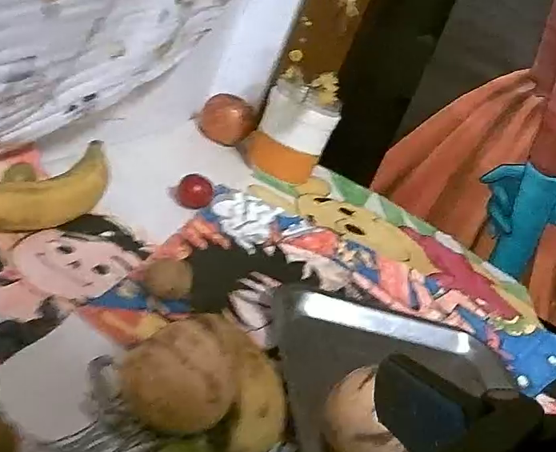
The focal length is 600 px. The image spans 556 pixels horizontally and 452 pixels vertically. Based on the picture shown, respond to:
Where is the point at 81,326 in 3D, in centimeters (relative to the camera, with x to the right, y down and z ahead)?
(-10.3, 5.4, 29.8)

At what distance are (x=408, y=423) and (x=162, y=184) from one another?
17.29 inches

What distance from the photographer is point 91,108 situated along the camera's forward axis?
1.481 ft

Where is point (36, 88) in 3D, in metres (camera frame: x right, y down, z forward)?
(-0.157, -0.091, 0.360)

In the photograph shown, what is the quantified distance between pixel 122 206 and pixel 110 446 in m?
0.253

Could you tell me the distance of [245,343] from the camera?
0.308 metres

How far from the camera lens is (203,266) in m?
0.430

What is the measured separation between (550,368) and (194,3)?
1.506ft

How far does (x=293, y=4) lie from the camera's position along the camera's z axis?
0.725 meters

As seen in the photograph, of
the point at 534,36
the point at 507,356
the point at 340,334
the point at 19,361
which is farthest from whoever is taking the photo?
the point at 534,36

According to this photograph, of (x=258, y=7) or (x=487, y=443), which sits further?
(x=258, y=7)

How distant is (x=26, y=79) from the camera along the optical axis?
0.343 meters

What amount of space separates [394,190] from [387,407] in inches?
34.03

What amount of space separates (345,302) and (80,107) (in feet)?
0.829

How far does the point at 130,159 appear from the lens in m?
0.553

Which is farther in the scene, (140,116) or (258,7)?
(258,7)

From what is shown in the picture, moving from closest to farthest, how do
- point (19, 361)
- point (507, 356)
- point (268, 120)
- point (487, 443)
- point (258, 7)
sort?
1. point (487, 443)
2. point (19, 361)
3. point (507, 356)
4. point (268, 120)
5. point (258, 7)

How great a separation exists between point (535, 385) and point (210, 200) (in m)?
0.331

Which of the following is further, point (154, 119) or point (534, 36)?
point (534, 36)

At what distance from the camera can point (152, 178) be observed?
1.751 ft

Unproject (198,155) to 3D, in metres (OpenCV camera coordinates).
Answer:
(-0.087, -0.078, 0.648)

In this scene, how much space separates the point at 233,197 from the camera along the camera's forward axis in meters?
0.537

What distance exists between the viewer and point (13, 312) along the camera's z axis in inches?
11.37
